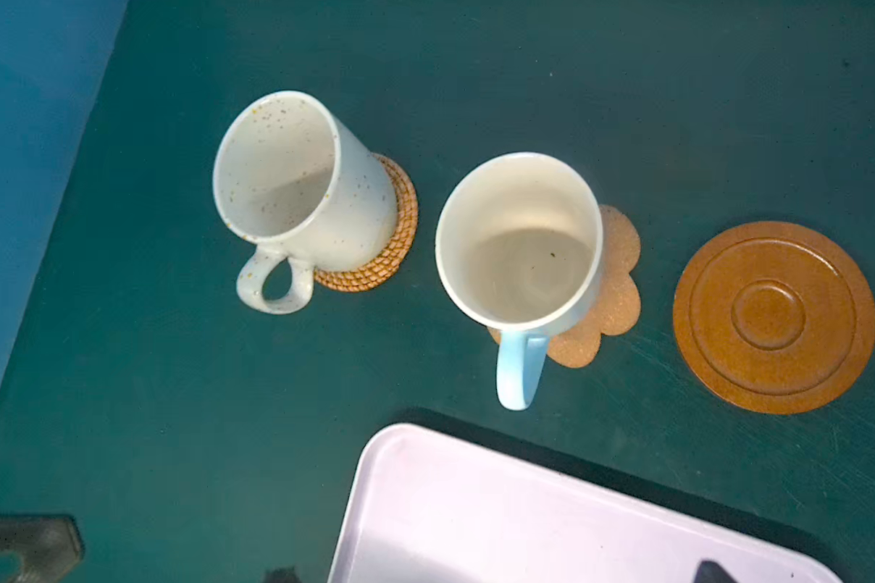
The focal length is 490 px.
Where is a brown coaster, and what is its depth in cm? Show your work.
Location: (772, 301)
Endpoints: (765, 412), (783, 222)
Size in pixels = sqrt((783 - 765)**2 + (412 - 222)**2) = 191 px
Real size ~ 11.0 cm
Distance from the camera = focal length * real size / size in pixels = 490 * 11.0 / 191 = 28.2 cm
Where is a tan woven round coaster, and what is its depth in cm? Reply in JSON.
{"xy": [352, 280], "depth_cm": 37.9}
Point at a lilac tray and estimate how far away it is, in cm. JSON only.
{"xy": [511, 579], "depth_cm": 31.8}
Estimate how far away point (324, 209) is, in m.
0.28
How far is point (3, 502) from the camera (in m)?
0.44
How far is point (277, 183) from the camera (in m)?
0.35
